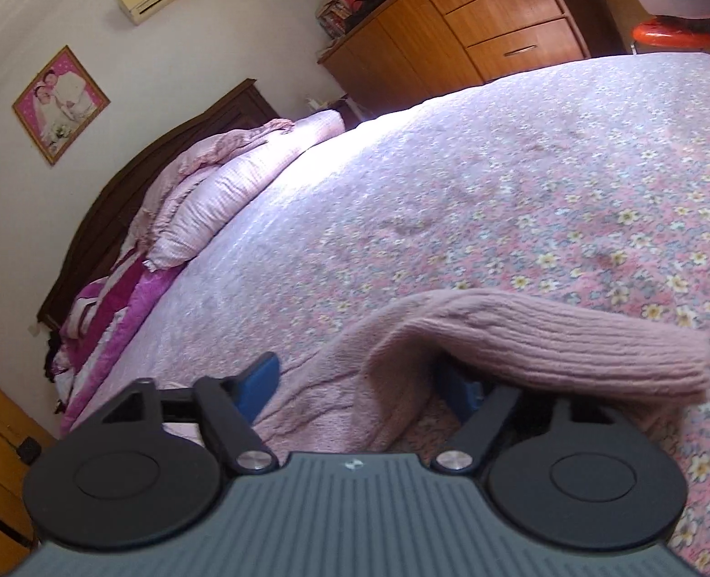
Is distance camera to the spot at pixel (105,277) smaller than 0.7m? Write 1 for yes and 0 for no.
0

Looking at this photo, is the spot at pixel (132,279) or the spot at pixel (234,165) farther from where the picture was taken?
I think the spot at pixel (132,279).

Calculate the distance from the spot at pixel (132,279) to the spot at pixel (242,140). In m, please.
Roughly 0.88m in a straight line.

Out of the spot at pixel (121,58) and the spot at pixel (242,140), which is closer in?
Should be the spot at pixel (242,140).

